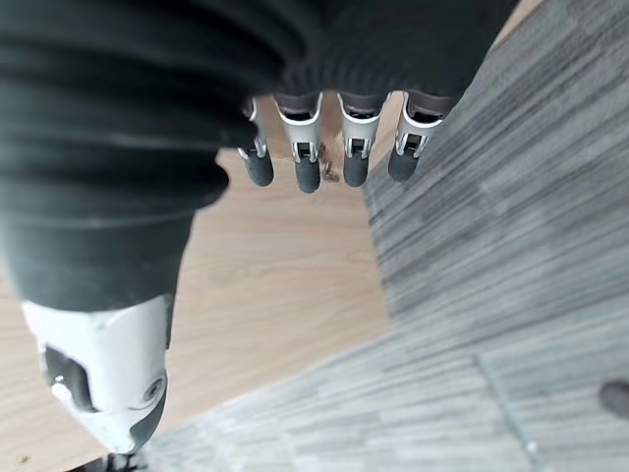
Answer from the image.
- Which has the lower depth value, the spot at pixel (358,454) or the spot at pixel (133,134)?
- The spot at pixel (133,134).
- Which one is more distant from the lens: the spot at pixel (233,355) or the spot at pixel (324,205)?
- The spot at pixel (324,205).
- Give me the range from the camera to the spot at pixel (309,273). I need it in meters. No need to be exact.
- 0.62 m.
